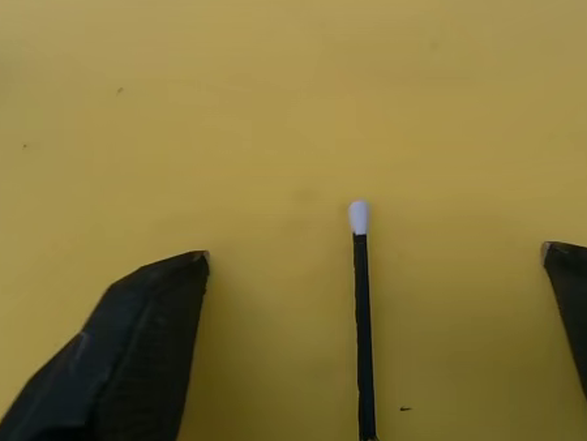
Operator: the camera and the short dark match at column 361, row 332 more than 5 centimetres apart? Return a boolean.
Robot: true
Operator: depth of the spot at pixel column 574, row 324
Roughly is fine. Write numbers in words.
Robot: nine centimetres
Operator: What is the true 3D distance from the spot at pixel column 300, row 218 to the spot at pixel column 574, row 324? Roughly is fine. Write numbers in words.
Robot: six centimetres
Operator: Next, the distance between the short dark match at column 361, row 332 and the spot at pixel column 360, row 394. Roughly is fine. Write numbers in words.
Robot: one centimetre
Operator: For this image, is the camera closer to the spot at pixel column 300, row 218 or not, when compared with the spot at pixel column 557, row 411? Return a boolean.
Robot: false
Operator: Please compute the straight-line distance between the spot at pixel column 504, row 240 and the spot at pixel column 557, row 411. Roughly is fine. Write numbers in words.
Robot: three centimetres
